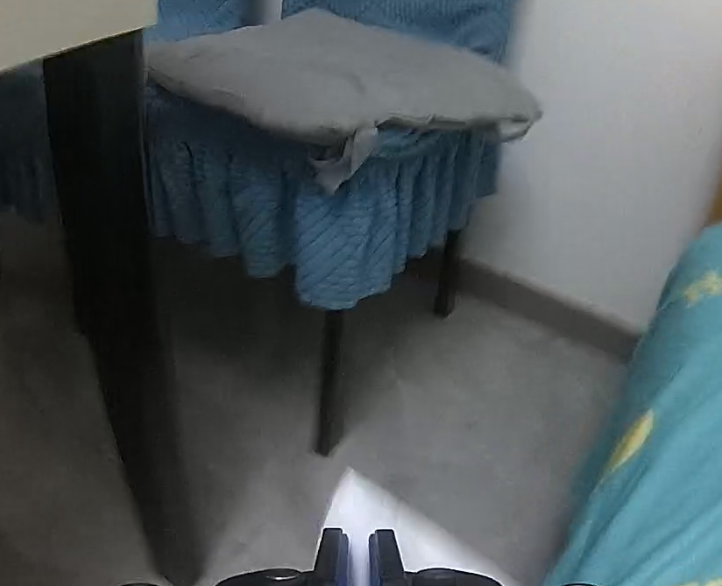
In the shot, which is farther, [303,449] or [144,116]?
[303,449]

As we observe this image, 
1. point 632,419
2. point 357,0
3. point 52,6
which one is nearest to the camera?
point 52,6

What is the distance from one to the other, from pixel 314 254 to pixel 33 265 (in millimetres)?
696

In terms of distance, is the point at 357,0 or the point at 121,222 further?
the point at 357,0

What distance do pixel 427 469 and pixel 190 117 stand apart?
1.581 ft

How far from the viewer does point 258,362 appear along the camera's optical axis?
89.2cm

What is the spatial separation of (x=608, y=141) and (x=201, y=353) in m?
0.645

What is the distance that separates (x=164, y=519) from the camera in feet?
1.835

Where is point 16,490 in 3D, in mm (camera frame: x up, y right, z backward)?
(-223, -413, -673)

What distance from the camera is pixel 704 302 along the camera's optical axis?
42.0 centimetres

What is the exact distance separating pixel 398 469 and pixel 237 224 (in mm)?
344

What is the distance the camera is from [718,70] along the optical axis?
719 millimetres

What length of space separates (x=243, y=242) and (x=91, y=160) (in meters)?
0.308

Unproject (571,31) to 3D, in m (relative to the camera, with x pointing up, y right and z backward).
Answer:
(0.367, 0.285, -0.815)

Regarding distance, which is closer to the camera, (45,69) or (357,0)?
(45,69)

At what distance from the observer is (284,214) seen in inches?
24.48

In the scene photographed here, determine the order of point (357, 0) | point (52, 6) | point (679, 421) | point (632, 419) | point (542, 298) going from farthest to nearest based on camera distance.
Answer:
1. point (542, 298)
2. point (357, 0)
3. point (632, 419)
4. point (679, 421)
5. point (52, 6)

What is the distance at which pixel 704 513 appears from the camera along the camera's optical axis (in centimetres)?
24.4

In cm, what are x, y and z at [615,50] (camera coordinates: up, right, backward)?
(33.7, 33.8, -79.1)

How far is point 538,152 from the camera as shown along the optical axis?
0.922m

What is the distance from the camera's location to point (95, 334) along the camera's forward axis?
0.444 m

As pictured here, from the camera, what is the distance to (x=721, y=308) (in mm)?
398

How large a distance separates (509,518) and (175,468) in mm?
394
